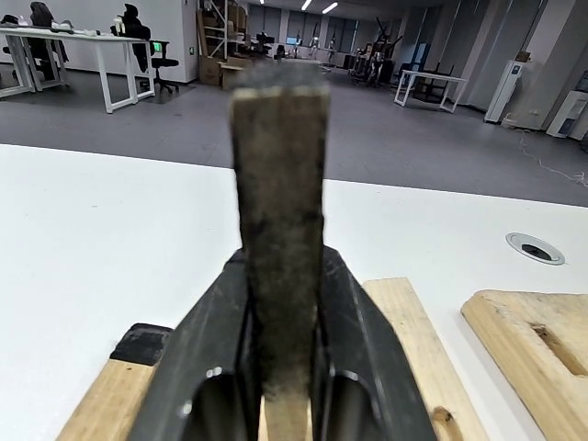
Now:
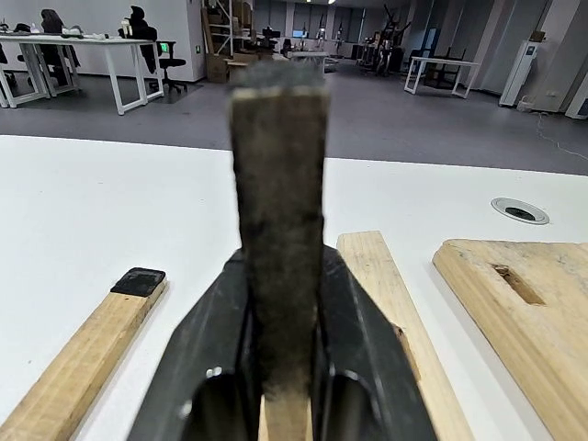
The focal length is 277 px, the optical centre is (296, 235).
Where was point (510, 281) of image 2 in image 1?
[548, 343]
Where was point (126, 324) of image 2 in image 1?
[130, 407]
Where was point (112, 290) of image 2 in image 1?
[112, 357]
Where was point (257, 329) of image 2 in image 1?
on the gripper
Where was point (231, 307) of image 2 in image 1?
on the gripper
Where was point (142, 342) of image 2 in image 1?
hidden
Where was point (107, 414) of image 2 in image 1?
out of view
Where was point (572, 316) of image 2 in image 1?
out of view
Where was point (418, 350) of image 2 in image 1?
out of view
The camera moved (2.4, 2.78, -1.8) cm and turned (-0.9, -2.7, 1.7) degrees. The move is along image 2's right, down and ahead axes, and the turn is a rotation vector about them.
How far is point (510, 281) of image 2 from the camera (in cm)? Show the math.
Same point in image 1: (548, 343)
Lens distortion: small
Corrected for the turn = (548, 343) rotated by (0.9, 2.7, -1.7) degrees = (575, 335)
Disparity in x = 575 - 510 = 65 px
Pixels from centre = 575 - 296 = 279 px
Depth = (focal length * move right - pixels from centre * move ahead) / disparity = (277 * 2.4 - 279 * (-1.8)) / 65 = (664.8 - (-502.2)) / 65 = 1167 / 65 = 18.0 cm
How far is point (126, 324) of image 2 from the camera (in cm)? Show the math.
Same point in image 1: (130, 407)
Lens distortion: small
Corrected for the turn = (130, 407) rotated by (0.9, 2.7, -1.7) degrees = (154, 401)
Disparity in y = 401 - 324 = 77 px
Pixels from centre = 401 - 235 = 166 px
Depth = (focal length * move down - pixels from centre * move ahead) / disparity = (277 * 2.78 - 166 * (-1.8)) / 77 = (770.06 - (-298.8)) / 77 = 1068.86 / 77 = 13.9 cm
